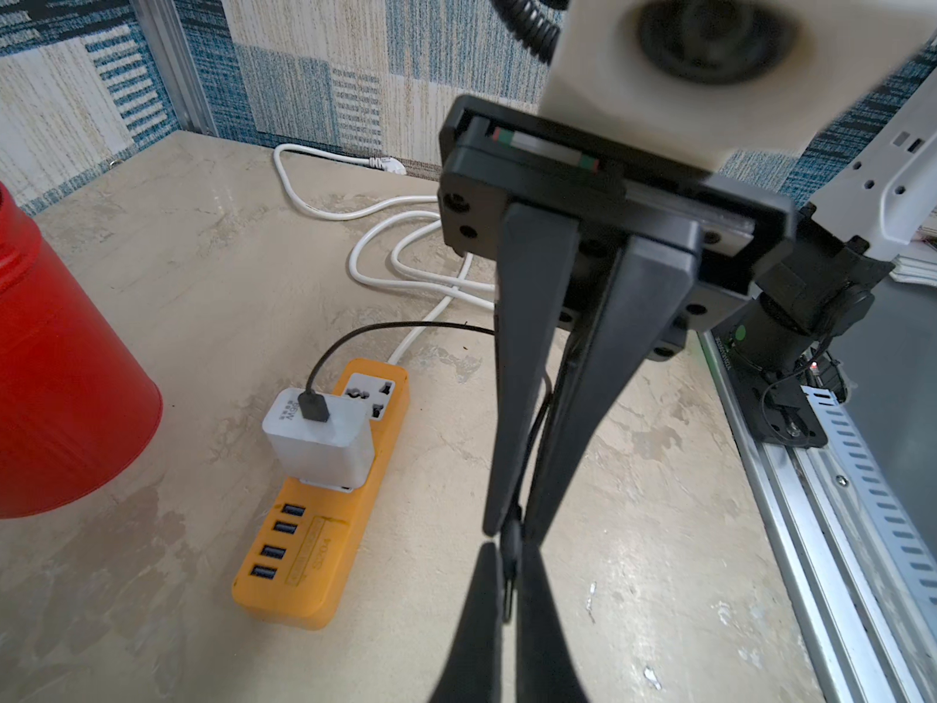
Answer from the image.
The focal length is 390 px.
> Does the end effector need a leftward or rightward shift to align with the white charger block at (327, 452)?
Left
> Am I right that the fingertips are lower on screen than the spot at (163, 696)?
No
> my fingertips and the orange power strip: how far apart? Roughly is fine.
0.18 m
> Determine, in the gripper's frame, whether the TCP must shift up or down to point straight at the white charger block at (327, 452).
Down
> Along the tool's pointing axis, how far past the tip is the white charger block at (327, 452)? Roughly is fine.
0.10 m
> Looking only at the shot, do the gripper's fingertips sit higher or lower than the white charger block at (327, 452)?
Lower
